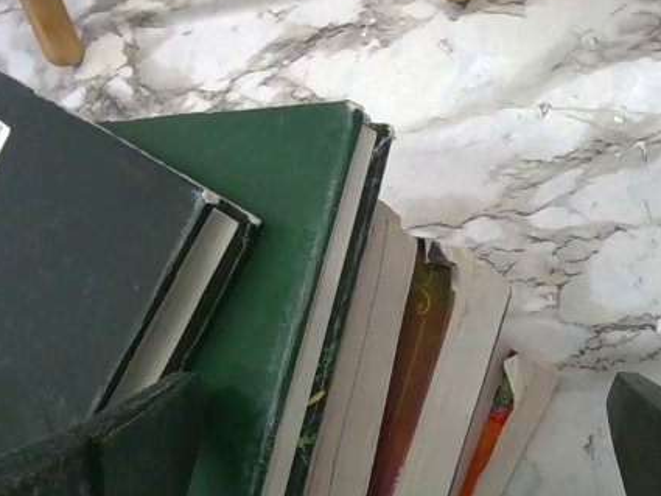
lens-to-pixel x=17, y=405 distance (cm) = 17.0
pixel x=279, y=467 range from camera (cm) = 14.3
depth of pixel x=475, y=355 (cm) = 21.7
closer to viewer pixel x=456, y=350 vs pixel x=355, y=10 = pixel x=456, y=350
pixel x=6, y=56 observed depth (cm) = 66.1
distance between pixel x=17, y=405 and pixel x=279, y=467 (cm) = 6.9
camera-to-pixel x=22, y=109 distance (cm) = 21.8
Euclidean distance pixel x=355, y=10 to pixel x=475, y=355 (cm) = 30.3
